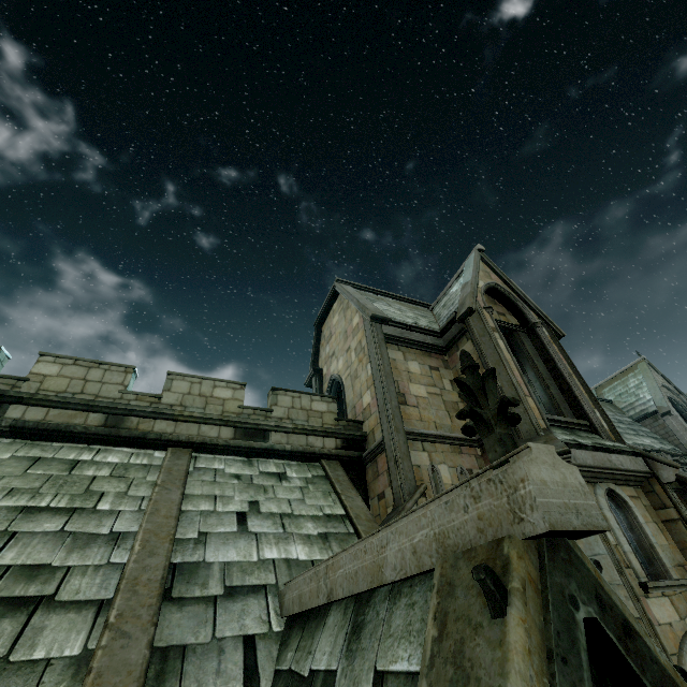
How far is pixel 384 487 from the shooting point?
30.8 feet

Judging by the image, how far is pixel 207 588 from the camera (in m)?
5.16

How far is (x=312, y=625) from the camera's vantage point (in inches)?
154

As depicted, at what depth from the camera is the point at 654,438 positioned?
25203mm

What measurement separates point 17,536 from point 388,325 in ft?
33.0

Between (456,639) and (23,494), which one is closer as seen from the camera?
(456,639)

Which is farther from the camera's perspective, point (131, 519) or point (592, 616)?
point (131, 519)

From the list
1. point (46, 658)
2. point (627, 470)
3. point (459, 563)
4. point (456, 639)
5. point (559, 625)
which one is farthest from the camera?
point (627, 470)

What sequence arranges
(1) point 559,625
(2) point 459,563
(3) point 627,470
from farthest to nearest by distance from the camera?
(3) point 627,470 > (2) point 459,563 > (1) point 559,625

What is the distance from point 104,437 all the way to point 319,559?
19.4 feet

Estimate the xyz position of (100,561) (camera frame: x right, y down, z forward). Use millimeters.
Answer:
(-3655, 3284, 5164)

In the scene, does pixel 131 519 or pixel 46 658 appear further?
pixel 131 519

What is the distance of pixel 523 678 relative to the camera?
4.50 ft

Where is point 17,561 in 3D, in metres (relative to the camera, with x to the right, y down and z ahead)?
(-4.60, 3.09, 4.85)

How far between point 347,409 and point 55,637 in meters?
9.60

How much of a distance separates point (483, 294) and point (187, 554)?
1177 centimetres

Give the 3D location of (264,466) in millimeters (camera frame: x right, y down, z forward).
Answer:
(-2103, 3276, 9156)

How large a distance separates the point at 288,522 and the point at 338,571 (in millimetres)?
3937

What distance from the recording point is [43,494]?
6.24 meters

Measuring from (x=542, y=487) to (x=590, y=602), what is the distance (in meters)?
0.53

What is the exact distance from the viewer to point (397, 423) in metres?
9.32

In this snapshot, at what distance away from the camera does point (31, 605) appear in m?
4.33

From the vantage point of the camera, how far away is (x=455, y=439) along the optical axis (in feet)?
32.7
